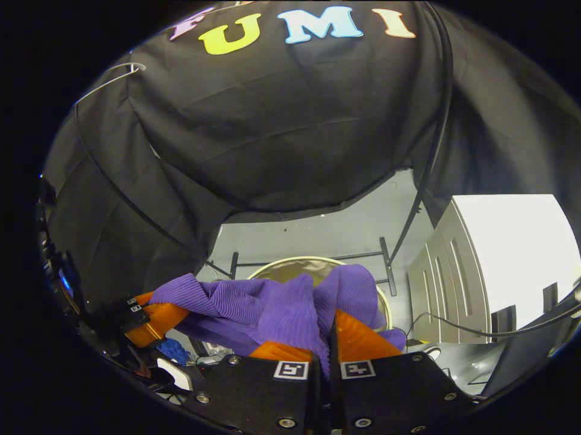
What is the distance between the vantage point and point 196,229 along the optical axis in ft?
4.078

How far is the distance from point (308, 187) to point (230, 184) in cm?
48.2

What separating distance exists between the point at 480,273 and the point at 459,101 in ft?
3.020

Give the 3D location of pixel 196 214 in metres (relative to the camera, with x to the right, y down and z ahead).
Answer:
(-0.670, -0.030, 1.264)

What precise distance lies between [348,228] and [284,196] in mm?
463

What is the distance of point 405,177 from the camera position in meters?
1.158

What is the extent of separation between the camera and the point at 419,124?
2.651ft

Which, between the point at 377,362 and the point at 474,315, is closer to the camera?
the point at 377,362

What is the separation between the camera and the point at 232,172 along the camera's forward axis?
1051 millimetres

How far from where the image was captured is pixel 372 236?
1.040 metres

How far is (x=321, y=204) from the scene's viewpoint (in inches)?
51.90

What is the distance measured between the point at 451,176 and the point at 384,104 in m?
0.582

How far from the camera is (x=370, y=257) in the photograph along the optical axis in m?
0.958

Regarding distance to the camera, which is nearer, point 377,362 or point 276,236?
point 377,362

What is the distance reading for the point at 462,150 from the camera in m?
0.617

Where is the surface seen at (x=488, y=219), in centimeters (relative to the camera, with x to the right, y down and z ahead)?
(44.5, 0.0, 26.7)

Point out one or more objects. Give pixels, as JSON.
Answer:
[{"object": "white cabinet", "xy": [505, 260]}, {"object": "purple garment", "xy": [275, 305]}, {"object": "white hanger hook", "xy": [134, 69]}]

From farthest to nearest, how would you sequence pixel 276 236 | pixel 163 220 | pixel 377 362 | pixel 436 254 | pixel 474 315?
pixel 276 236 > pixel 163 220 > pixel 436 254 > pixel 474 315 > pixel 377 362
